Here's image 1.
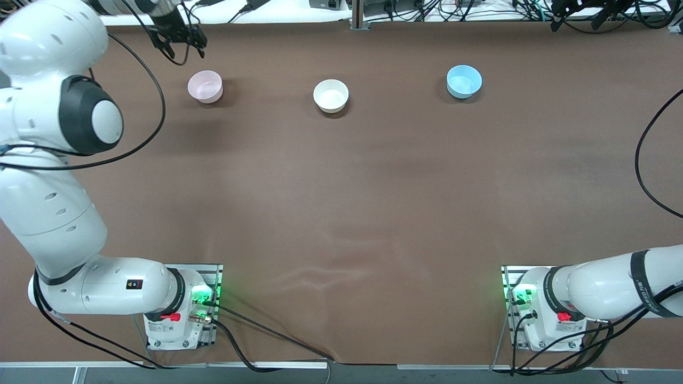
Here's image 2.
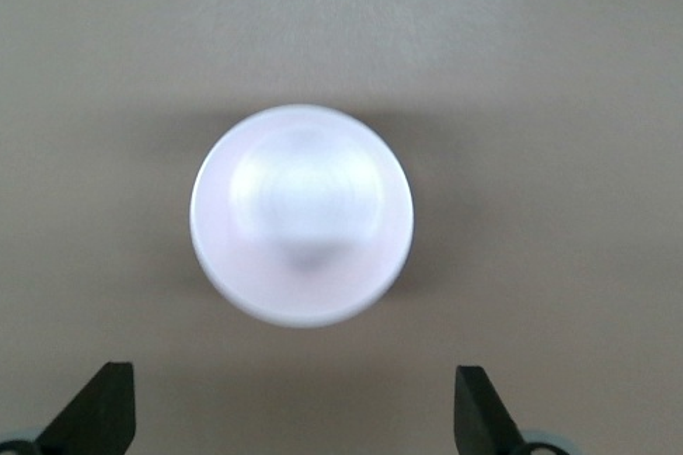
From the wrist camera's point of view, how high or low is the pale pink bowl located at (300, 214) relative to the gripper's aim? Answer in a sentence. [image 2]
In the wrist view, the vertical jog that puts the tool tip in line with the pale pink bowl located at (300, 214) is 2.1 centimeters up.

